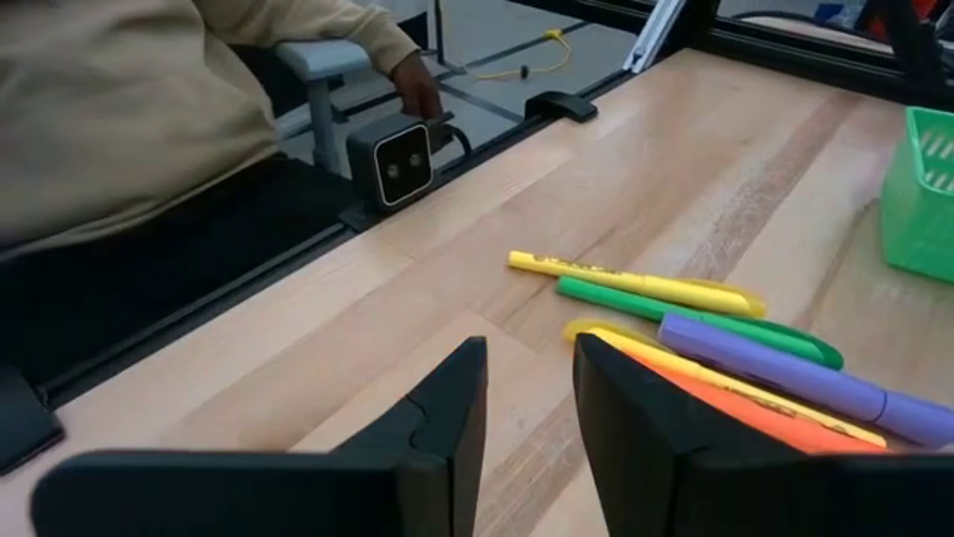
camera image wise should i go up or down to be aiming at the purple marker at <918, 419> -> down
left/right distance from the fingertips to the purple marker at <918, 419>
(Unit: centimetres) Count right as positive. -> 17.1
What is the depth value of the purple marker at <918, 419>? (Unit: centimetres) -> 19.8
